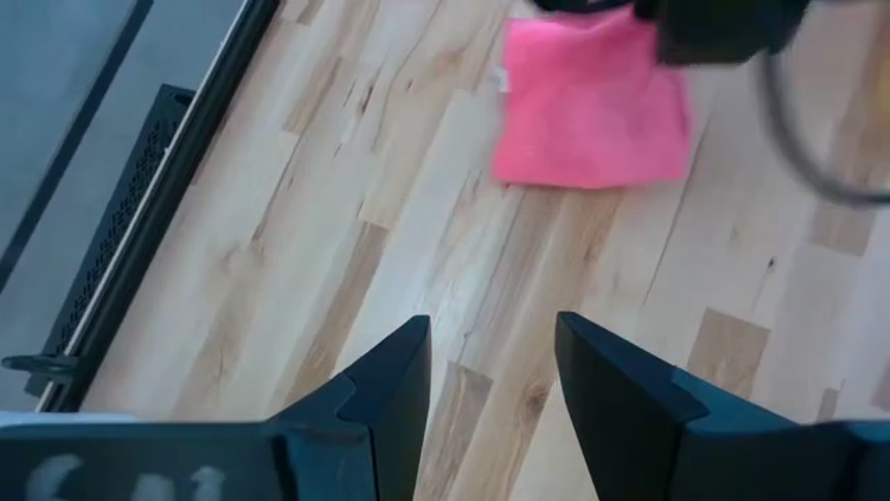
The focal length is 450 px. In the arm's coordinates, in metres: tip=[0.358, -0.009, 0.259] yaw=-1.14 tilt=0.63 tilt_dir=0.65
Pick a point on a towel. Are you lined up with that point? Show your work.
Towel: pixel (598, 127)
Where the gripper would land, going straight down: (515, 363)
Gap right in the image: about 0.076 m
Gap up in the image: about 0.184 m
Image right, in the arm's axes = (cos(yaw), sin(yaw)) = (cos(-1.14), sin(-1.14)) = (0.418, -0.909)
Image up, in the arm's axes = (-sin(yaw), cos(yaw)) = (0.909, 0.418)
Move = gap right * image right + gap up * image up = 0.076 * (0.418, -0.909) + 0.184 * (0.909, 0.418) = (0.199, 0.008) m
New position = tip + move = (0.358, -0.009) + (0.199, 0.008) = (0.557, -0.001) m
Distance to move = sqrt(0.199^2 + 0.008^2) = 0.199 m
Lined up (within 0.02 m)? 0.199 >= 0.02, so no
